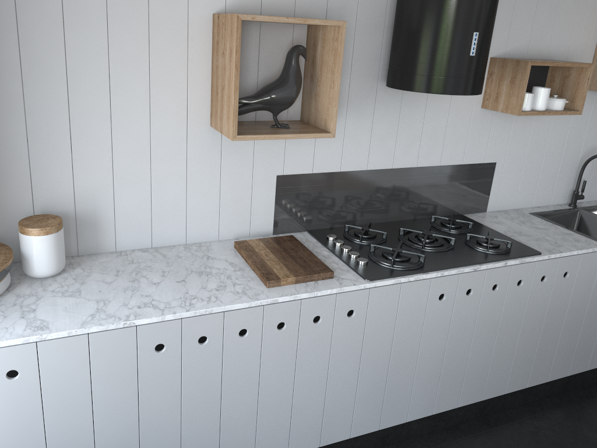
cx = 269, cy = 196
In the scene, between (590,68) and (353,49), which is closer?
(353,49)

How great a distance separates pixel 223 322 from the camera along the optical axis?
1846mm

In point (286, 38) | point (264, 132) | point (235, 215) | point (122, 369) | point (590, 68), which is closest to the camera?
point (122, 369)

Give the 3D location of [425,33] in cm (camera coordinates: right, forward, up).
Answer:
(63, 208, 66)

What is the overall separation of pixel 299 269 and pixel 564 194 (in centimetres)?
208

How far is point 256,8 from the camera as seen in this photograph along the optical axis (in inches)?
83.3

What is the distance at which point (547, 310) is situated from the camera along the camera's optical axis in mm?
2562

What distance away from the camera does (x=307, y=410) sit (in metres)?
2.14

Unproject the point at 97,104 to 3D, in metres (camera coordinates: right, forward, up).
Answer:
(-0.67, 2.00, 0.35)

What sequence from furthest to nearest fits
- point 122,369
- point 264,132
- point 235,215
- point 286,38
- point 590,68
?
point 590,68, point 235,215, point 286,38, point 264,132, point 122,369

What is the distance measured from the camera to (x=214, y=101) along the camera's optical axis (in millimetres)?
2117

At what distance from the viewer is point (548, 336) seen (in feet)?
8.64

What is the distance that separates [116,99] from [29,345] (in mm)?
949

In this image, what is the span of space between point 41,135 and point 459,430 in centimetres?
236

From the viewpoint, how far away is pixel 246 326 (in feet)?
6.20

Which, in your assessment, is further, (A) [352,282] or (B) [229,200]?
(B) [229,200]

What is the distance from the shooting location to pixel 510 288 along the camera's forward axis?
2398mm

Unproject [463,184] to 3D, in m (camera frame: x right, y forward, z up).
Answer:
(1.08, 2.85, 0.07)

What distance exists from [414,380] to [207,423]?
0.98 metres

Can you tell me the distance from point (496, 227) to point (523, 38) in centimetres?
100

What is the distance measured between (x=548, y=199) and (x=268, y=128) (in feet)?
6.70

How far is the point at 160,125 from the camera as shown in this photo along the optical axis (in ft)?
6.94

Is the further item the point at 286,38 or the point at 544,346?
the point at 544,346
